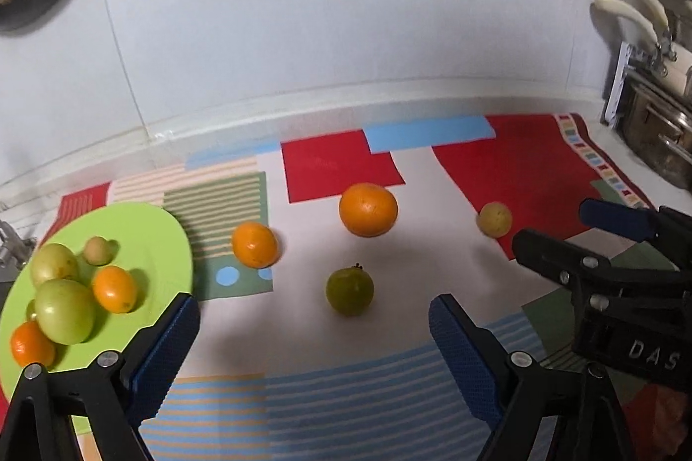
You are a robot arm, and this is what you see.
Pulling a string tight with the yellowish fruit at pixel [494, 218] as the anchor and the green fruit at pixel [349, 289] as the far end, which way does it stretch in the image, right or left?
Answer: Left
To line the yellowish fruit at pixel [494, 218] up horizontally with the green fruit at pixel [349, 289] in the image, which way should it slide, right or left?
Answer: Left
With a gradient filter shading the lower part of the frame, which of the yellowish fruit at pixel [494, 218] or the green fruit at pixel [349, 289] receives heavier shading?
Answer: The green fruit
